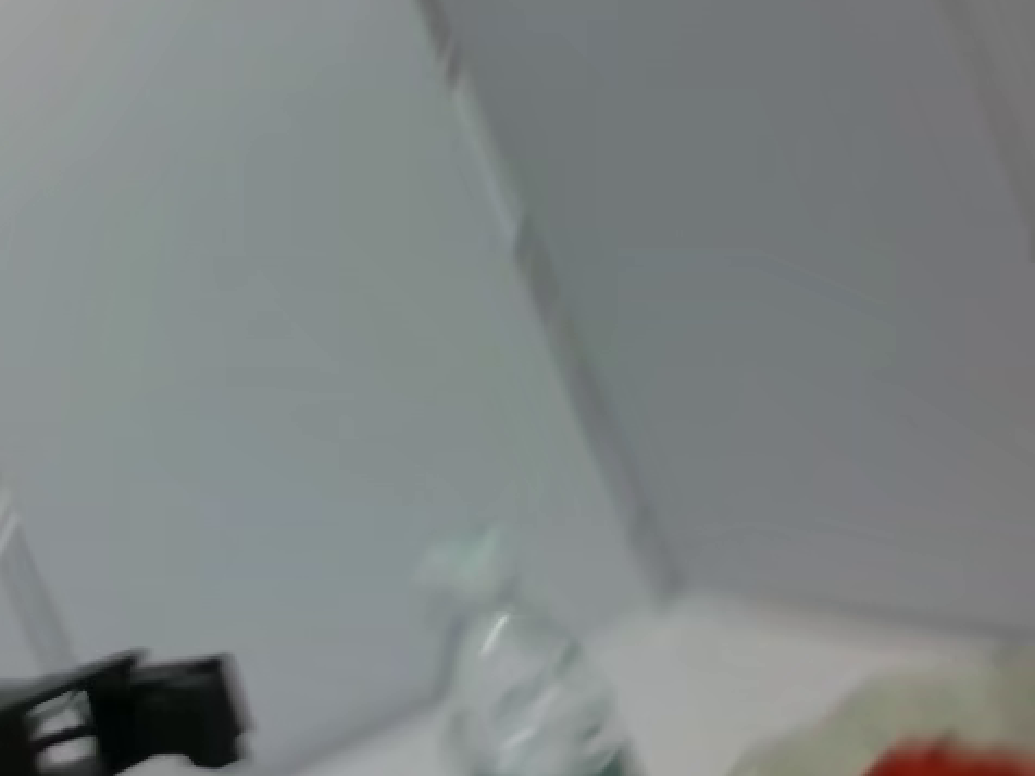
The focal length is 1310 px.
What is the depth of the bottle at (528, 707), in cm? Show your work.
True size ≈ 5.9 cm
Endpoints: (451, 733), (606, 681)
Size in pixels = √((606 - 451)² + (733 - 681)²) = 163 px
Distance from the camera = focal length × true size / size in pixels = 1310 × 5.9 / 163 = 47.4 cm
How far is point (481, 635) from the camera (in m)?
0.466
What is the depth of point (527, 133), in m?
0.887
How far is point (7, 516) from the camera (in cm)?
81.7
